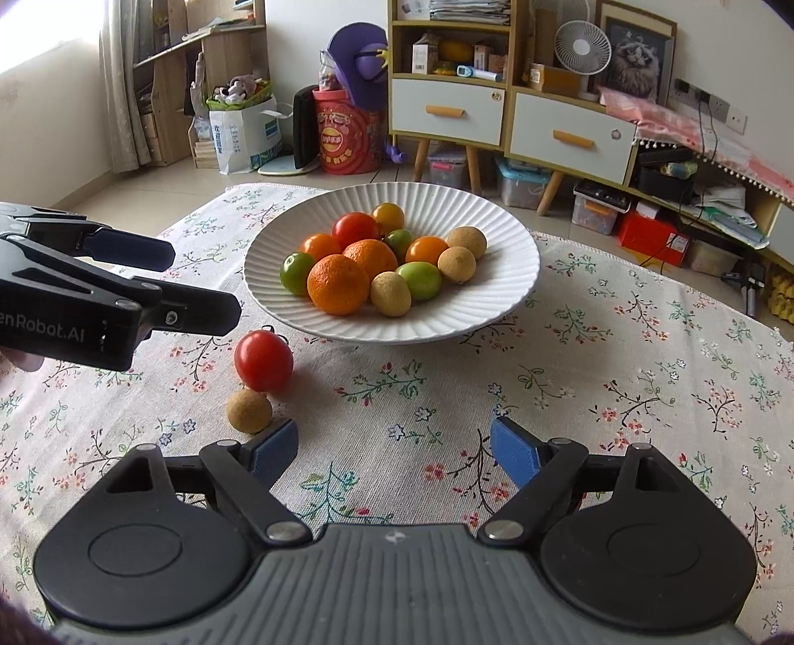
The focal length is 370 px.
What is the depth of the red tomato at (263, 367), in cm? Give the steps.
Physical span ≈ 3.5 cm
Edge pixels: (263, 330), (263, 392)
Span in the image = 392 - 330 = 62 px
Depth = focal length × physical span / span in the image = 370 × 3.5 / 62 = 20.9 cm
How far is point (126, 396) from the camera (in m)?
0.20
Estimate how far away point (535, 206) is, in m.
1.07
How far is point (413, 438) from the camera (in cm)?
18.5
